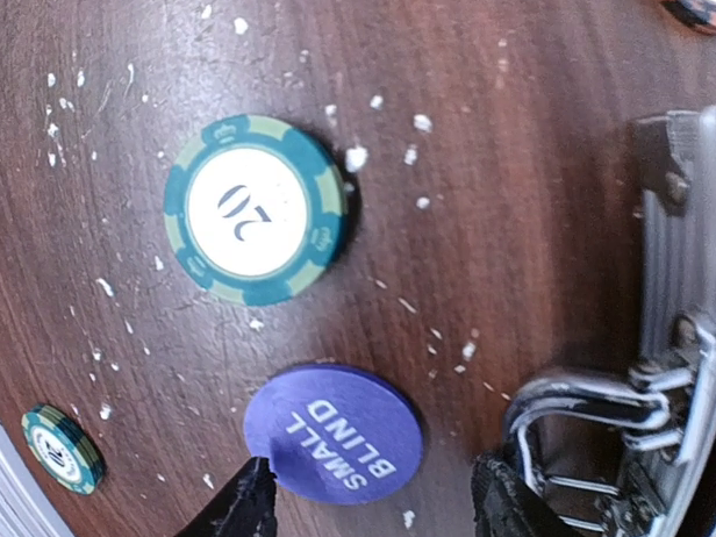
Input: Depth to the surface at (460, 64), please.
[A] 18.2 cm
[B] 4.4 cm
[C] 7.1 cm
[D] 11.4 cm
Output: C
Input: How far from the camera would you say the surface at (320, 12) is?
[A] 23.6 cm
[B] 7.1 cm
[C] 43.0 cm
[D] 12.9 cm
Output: B
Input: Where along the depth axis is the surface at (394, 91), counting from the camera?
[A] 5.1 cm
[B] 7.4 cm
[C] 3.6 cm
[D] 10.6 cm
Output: B
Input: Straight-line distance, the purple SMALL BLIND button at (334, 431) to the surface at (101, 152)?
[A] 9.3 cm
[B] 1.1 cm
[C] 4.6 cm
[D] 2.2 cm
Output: A
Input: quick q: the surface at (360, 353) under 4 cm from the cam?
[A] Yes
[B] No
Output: B
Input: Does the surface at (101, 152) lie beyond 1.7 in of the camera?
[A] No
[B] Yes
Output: B
